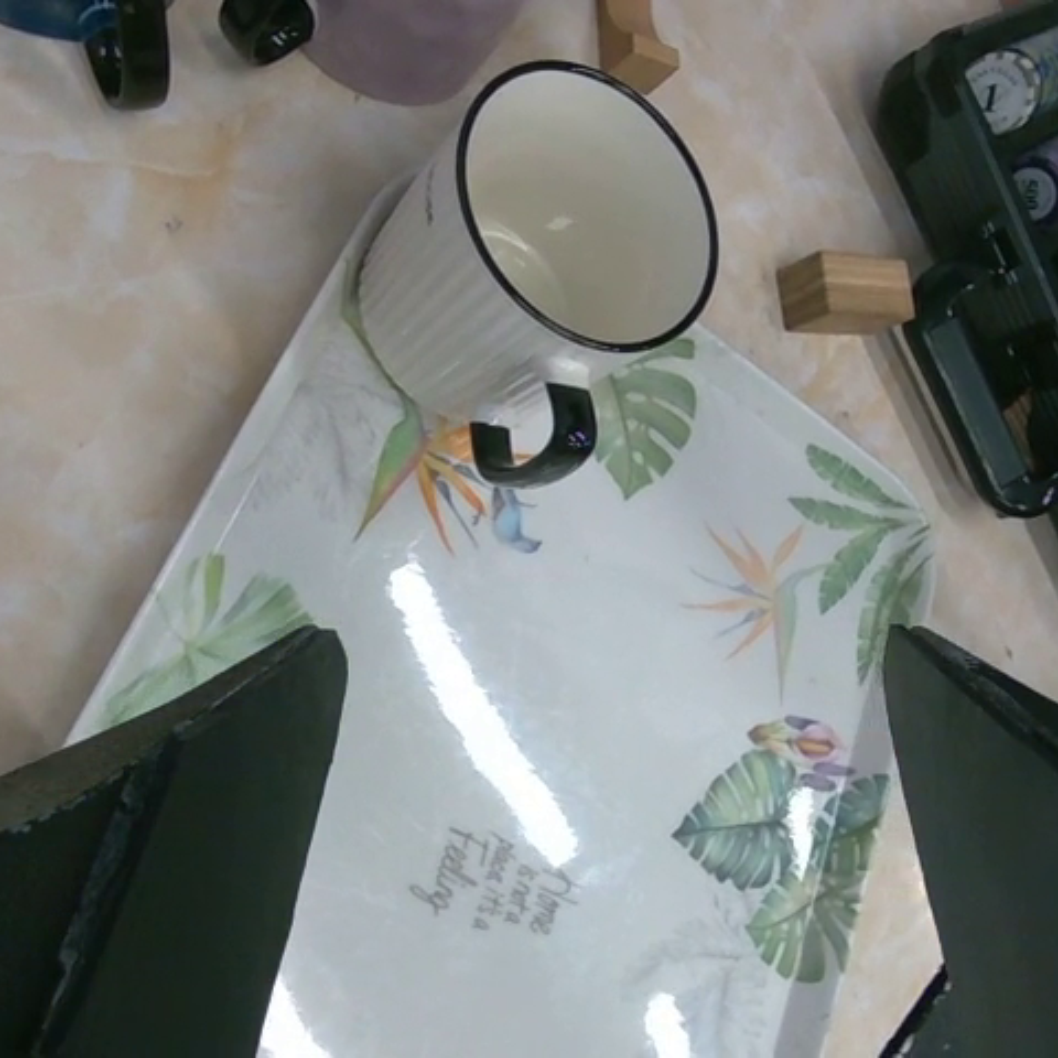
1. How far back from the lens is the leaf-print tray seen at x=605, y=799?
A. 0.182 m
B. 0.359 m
B. 0.359 m
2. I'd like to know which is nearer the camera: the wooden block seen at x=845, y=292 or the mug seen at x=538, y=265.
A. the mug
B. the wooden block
A. the mug
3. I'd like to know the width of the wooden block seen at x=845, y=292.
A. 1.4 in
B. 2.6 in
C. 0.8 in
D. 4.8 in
A. 1.4 in
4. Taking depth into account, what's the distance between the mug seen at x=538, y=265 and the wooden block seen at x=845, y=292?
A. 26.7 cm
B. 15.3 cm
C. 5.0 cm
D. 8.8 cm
B. 15.3 cm
